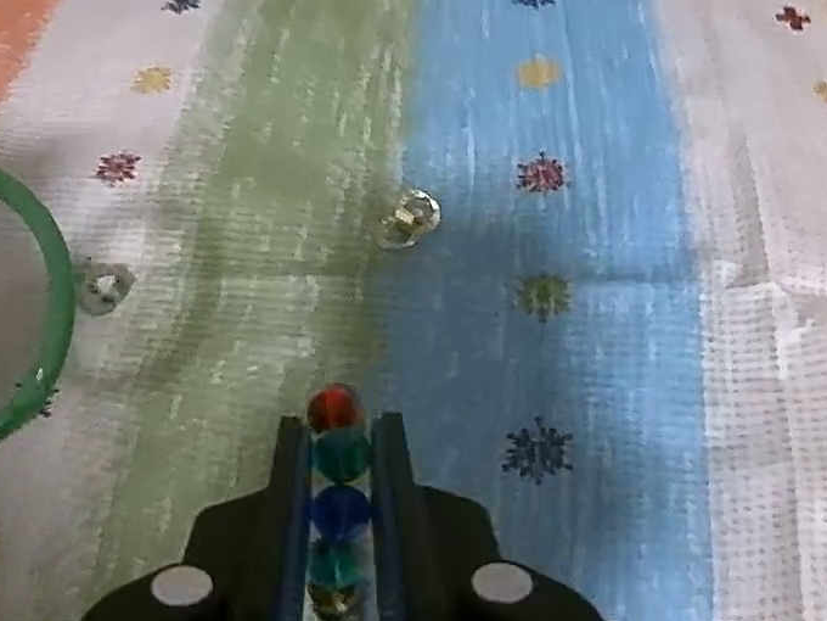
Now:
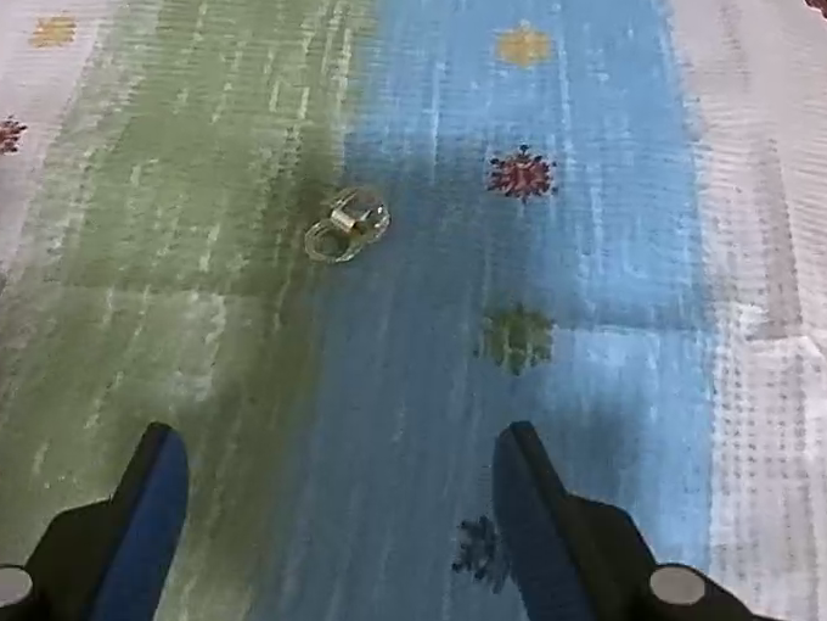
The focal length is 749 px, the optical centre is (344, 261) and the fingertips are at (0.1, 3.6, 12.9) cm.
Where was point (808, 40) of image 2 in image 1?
[777, 50]
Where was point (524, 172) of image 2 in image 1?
[544, 173]
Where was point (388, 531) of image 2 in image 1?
[450, 446]
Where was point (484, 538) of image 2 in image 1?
[526, 445]
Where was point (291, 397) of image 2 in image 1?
[371, 350]
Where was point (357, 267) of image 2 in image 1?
[417, 250]
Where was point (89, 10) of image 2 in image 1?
[180, 62]
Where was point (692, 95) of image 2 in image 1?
[678, 101]
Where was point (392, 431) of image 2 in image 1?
[449, 370]
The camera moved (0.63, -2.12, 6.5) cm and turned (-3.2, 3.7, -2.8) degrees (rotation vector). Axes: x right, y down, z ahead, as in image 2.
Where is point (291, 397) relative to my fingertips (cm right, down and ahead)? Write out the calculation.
In image 1: (371, 350)
Lens distortion: small
With the camera's turn undone = (371, 350) rotated by (3.2, -3.7, 2.8) degrees = (319, 308)
Disparity in y = 308 − 397 = -89 px
Pixels from centre = 308 − 261 = 47 px
Depth = (focal length × move down − pixels from centre × move ahead) ÷ disparity = (749 × (-2.12) − 47 × 6.5) ÷ (-89) = (-1587.88 − 305.5) ÷ (-89) = -1893.38 ÷ (-89) = 21.3 cm
Right of the camera = (x − centre x) × depth ÷ focal length = (291 − 344) × 21.3 ÷ 749 = -1.5 cm
Down from the camera = (y − centre y) × depth ÷ focal length = (397 − 261) × 21.3 ÷ 749 = 3.9 cm
From the fingertips = (right, down, depth) − fingertips = (-1.5, 3.9, 21.3) − (0.1, 3.6, 12.9) = (-1.6, 0.3, 8.4) cm
If I closed now, would that point be between the fingertips? no
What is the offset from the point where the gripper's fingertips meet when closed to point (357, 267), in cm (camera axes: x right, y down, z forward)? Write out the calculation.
In image 1: (417, 250)
Lens distortion: small
With the camera's turn undone = (417, 250) rotated by (3.2, -3.7, 2.8) degrees = (370, 211)
Disparity in y = 211 − 267 = -56 px
Pixels from centre = 211 − 261 = -50 px
Depth = (focal length × move down − pixels from centre × move ahead) ÷ disparity = (749 × (-2.12) − (-50) × 6.5) ÷ (-56) = (-1587.88 − (-325)) ÷ (-56) = -1262.88 ÷ (-56) = 22.6 cm
Right of the camera = (x − centre x) × depth ÷ focal length = (357 − 344) × 22.6 ÷ 749 = 0.4 cm
Down from the camera = (y − centre y) × depth ÷ focal length = (267 − 261) × 22.6 ÷ 749 = 0.2 cm
From the fingertips = (right, down, depth) − fingertips = (0.4, 0.2, 22.6) − (0.1, 3.6, 12.9) = (0.3, -3.4, 9.7) cm
If I closed now, would that point be between the fingertips? no
